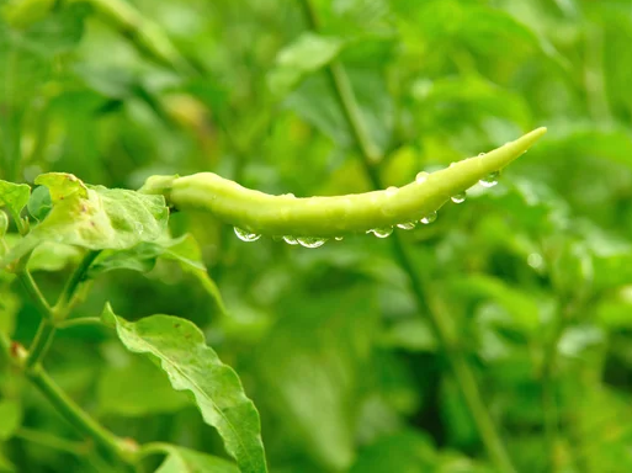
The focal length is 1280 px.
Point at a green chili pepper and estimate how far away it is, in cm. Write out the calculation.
Location: (334, 210)
Endpoints: (145, 191), (545, 132)
Size in the image = √((545 - 145)² + (191 - 132)²) = 404 px
Physical size ≈ 9.6 cm
Distance = focal length · physical size / size in the image = 1280 · 9.6 / 404 = 30.4 cm
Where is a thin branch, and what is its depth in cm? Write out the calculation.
Location: (78, 415)
Endpoints: (30, 371), (131, 462)
Size in the image = √((131 - 30)² + (462 - 371)²) = 136 px
Physical size ≈ 3.8 cm
Distance = focal length · physical size / size in the image = 1280 · 3.8 / 136 = 35.8 cm
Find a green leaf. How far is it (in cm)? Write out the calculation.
Location: (94, 217)
Endpoints: (8, 254), (168, 213)
Size in the image = √((168 - 8)² + (254 - 213)²) = 165 px
Physical size ≈ 3.8 cm
Distance = focal length · physical size / size in the image = 1280 · 3.8 / 165 = 29.5 cm
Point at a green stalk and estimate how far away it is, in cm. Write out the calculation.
Location: (54, 312)
Endpoints: (27, 368), (90, 251)
Size in the image = √((90 - 27)² + (368 - 251)²) = 133 px
Physical size ≈ 3.5 cm
Distance = focal length · physical size / size in the image = 1280 · 3.5 / 133 = 33.7 cm
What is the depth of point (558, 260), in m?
0.469
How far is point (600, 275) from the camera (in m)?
0.442
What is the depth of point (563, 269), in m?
0.464
